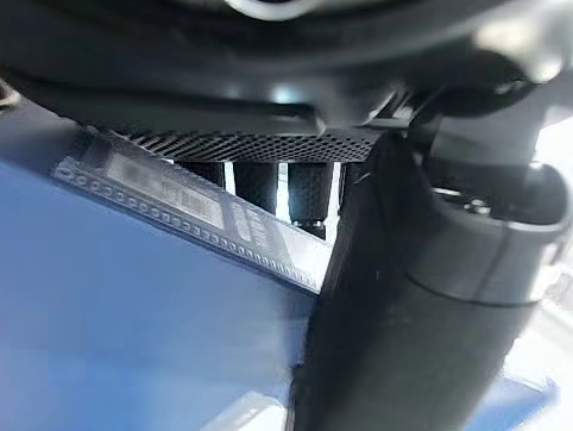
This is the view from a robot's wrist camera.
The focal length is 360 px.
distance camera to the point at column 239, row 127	65 millimeters.
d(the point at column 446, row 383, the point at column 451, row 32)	57 millimeters.
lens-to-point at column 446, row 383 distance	64 millimeters.
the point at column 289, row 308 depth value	91 millimeters.
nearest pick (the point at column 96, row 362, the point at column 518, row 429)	The point at column 96, row 362.
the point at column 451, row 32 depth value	48 millimeters.
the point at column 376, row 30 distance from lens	49 millimeters.
